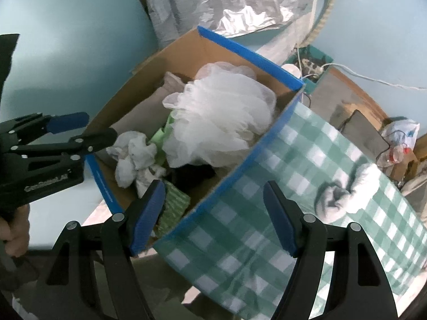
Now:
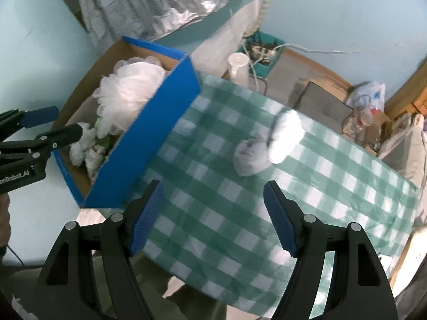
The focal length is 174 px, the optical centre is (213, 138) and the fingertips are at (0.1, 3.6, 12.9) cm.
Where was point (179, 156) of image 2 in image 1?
[259, 193]
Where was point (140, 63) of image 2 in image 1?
[240, 75]
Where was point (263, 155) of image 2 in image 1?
[346, 207]
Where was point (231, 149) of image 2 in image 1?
[314, 193]
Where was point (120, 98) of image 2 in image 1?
[207, 117]
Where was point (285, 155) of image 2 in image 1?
[359, 208]
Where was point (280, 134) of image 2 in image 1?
[362, 187]
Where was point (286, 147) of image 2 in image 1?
[362, 200]
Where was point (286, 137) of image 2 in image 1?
[364, 191]
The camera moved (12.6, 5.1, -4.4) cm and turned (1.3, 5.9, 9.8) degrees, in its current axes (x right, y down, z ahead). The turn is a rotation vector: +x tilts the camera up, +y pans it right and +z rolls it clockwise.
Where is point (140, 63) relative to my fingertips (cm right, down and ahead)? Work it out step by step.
Same point in image 1: (240, 75)
Lens distortion: too large to triangulate
Depth ≈ 25.2 cm
Right of the camera ≈ -12.3 cm
Down from the camera ≈ -12.7 cm
From the fingertips = (right, down, depth) − fingertips = (-12.3, -12.7, 25.2) − (0.1, 3.6, 12.9) = (-12.4, -16.3, 12.3) cm
Between the fingers? no
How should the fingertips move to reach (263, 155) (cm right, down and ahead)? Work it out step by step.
Same point in image 1: (346, 207)
Lens distortion: too large to triangulate
Depth ≈ 25.8 cm
Right of the camera ≈ 7.7 cm
Down from the camera ≈ 2.6 cm
From the fingertips = (right, down, depth) − fingertips = (7.7, 2.6, 25.8) − (0.1, 3.6, 12.9) = (7.6, -1.0, 12.9) cm
Between the fingers? no
